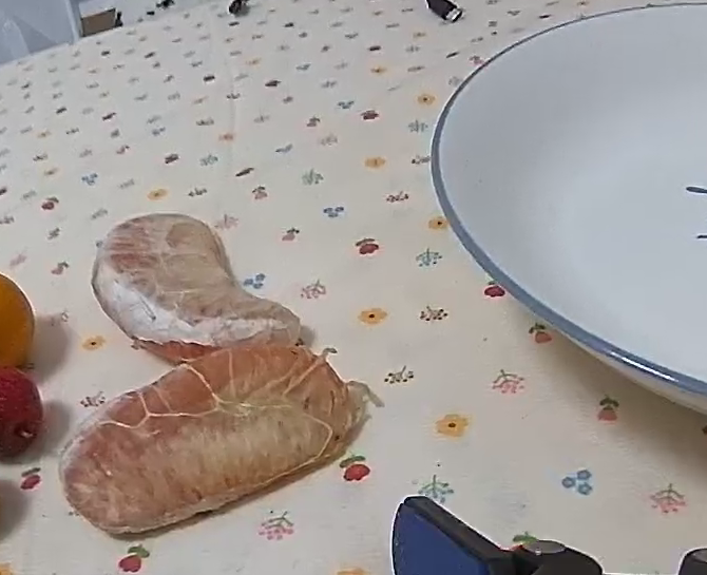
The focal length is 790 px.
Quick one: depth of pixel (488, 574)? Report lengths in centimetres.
9.9cm
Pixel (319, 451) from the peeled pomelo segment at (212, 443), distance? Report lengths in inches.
1.0in
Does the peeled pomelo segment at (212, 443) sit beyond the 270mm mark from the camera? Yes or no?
no
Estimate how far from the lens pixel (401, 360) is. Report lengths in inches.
8.3in
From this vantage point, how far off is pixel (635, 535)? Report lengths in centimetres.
15.5cm
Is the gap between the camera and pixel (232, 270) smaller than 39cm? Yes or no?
yes
